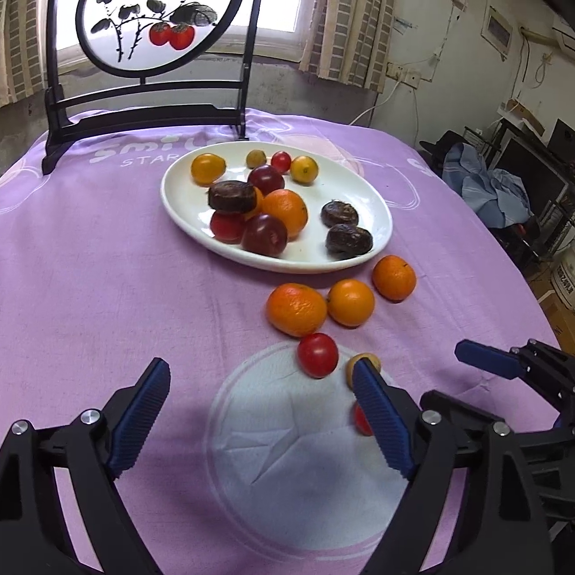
| the orange fruit at (295, 308) breadth | 4.2 cm |
| lens-to-purple cloth at (69, 280) distance | 20.1 cm |
| far object the white plate vs the orange fruit at (295, 308) | the white plate |
